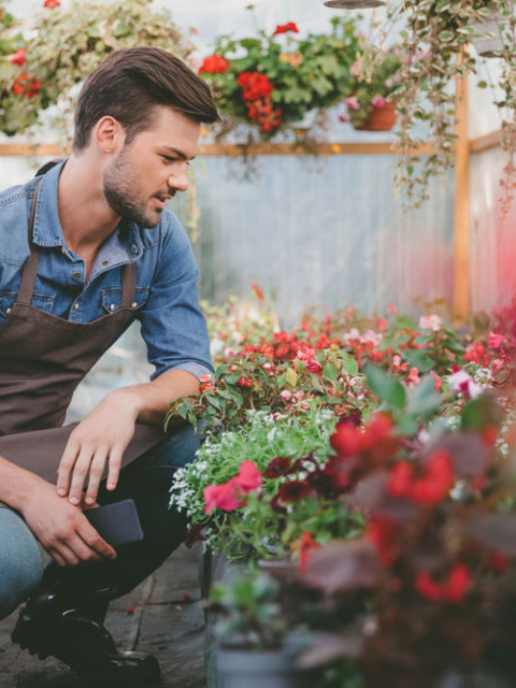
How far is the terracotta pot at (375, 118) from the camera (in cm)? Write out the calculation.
Edge pixels: (361, 124), (394, 124)
True span ≈ 17.0 cm
Span in pixels = 394 − 361 = 33 px
Focal length ≈ 990 px
Distance from the camera = focal length × true span ÷ span in pixels = 990 × 17.0 ÷ 33 = 510.0 cm
